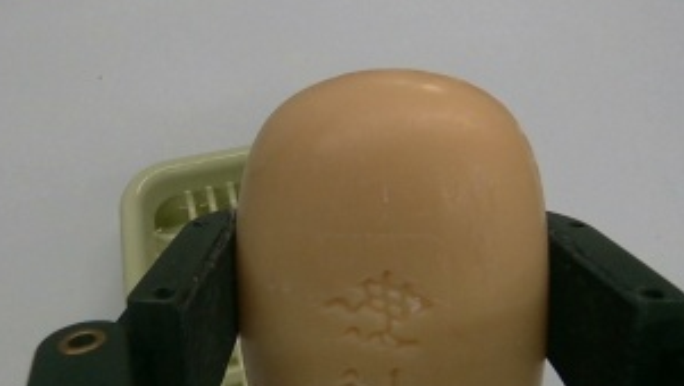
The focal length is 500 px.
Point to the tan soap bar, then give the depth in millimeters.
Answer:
(391, 284), 76 millimeters

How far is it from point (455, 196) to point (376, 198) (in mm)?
12

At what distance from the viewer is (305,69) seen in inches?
10.70

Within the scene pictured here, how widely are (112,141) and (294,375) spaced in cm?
19.9

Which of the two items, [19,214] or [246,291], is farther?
[19,214]

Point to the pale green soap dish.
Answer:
[178,200]

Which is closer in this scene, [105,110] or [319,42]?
[105,110]

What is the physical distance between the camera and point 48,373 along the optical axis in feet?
0.192

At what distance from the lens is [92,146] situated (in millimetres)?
236

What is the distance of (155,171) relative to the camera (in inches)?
7.60

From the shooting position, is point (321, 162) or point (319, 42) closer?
point (321, 162)

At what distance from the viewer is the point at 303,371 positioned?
0.078 metres

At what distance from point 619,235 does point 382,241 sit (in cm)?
19.5

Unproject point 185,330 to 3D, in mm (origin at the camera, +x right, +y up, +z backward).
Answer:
(-22, -19, -67)

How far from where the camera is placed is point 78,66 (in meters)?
0.263

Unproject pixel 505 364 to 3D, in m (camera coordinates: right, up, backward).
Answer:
(0.026, -0.028, -0.079)

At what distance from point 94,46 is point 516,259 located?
27.0 cm

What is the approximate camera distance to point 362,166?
7.5cm

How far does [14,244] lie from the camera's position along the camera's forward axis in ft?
0.678
